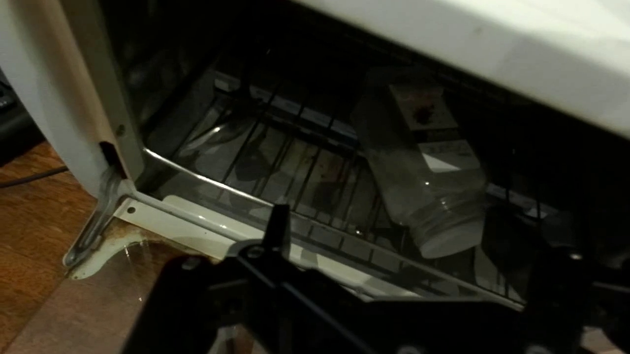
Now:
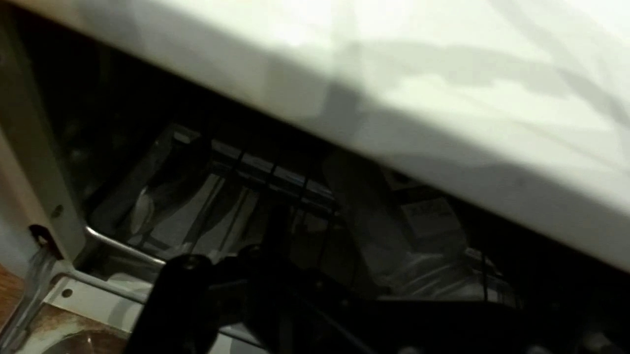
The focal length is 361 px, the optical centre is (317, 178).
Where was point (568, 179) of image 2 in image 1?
[523, 27]
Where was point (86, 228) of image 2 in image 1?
[145, 150]
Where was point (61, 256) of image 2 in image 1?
[125, 175]
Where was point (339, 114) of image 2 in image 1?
out of view
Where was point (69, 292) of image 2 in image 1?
[132, 209]
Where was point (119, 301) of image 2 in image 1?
[172, 219]
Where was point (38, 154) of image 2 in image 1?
[104, 71]
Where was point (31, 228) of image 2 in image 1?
[101, 144]
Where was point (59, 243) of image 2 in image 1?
[123, 161]
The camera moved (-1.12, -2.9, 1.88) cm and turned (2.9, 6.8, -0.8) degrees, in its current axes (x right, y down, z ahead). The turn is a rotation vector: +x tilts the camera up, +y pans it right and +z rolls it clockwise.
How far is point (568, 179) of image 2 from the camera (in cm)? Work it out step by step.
In image 1: (523, 27)
Lens distortion: small
With the camera's turn undone = (523, 27) rotated by (-2.9, -6.8, 0.8) degrees = (468, 58)
Shift in y = 58 - 179 = -121 px
Pixels from centre = 58 - 178 = -120 px
Depth = (focal length * move down - pixels from centre * move ahead) / shift = (361 * (-2.9) - (-120) * 1.88) / (-121) = (-1046.9 - (-225.6)) / (-121) = -821.3 / (-121) = 6.8 cm
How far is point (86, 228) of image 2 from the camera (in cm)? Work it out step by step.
In image 1: (145, 150)
Lens distortion: small
With the camera's turn undone = (145, 150) rotated by (-2.9, -6.8, 0.8) degrees = (90, 164)
Shift in y = 164 - 228 = -64 px
Pixels from centre = 164 - 178 = -14 px
Depth = (focal length * move down - pixels from centre * move ahead) / shift = (361 * (-2.9) - (-14) * 1.88) / (-64) = (-1046.9 - (-26.32)) / (-64) = -1020.58 / (-64) = 15.9 cm
